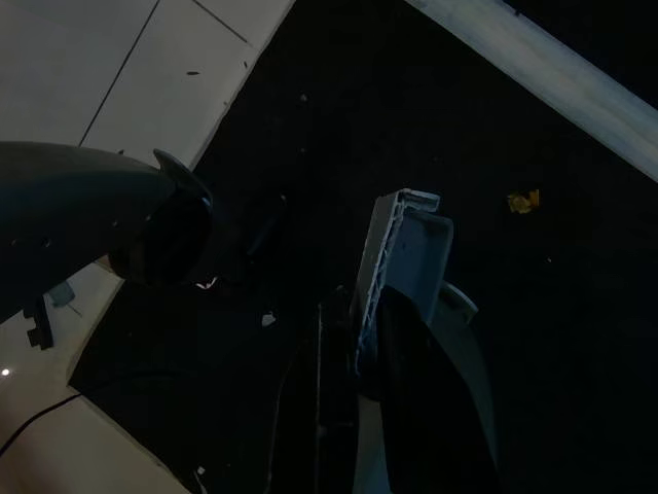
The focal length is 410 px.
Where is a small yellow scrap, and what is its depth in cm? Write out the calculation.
Position in the image: (522, 202)
Edge pixels: (508, 205), (540, 200)
Span in pixels = sqrt((540 - 508)**2 + (205 - 200)**2) = 32 px
Actual span ~ 4.2 cm
Depth = focal length * actual span / span in pixels = 410 * 4.2 / 32 = 53.8 cm
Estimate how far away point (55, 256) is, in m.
0.21
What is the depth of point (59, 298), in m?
0.76
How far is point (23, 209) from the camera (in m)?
0.17
